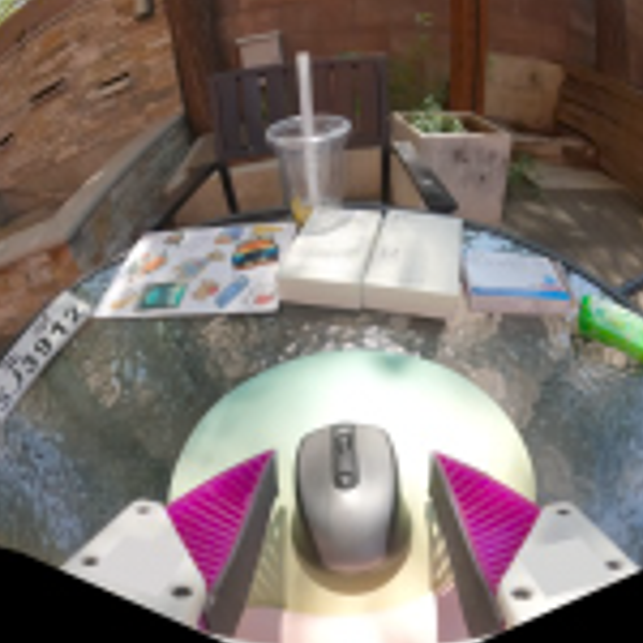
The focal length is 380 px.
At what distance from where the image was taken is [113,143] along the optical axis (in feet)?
8.504

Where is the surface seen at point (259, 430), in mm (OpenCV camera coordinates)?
(-42, 72, 241)

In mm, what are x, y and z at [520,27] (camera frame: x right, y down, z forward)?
(1691, -2629, 2149)

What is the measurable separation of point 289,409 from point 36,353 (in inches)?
11.78

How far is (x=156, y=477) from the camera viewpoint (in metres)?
0.223

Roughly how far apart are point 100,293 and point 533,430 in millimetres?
440

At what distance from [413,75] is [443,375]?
3.237m

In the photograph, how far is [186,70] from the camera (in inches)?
87.05

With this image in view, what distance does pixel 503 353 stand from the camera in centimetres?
26.6

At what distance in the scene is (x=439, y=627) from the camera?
5.11 inches

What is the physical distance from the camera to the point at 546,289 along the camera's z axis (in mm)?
285

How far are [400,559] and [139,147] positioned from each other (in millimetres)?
2407

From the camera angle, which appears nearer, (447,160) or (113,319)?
(113,319)

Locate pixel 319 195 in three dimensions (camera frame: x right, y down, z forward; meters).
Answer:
(-0.004, -0.134, 0.384)

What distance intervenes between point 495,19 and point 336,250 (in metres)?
3.433

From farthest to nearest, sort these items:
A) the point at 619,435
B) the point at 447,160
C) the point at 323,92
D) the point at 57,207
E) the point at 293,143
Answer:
the point at 57,207
the point at 447,160
the point at 323,92
the point at 293,143
the point at 619,435

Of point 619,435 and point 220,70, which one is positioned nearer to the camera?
point 619,435

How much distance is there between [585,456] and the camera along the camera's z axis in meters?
0.194

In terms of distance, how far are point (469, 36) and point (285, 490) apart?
212.4 cm

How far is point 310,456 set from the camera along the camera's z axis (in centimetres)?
19.7

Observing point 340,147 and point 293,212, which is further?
point 293,212

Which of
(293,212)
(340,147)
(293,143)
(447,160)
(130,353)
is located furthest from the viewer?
(447,160)

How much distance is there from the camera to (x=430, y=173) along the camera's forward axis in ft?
2.311
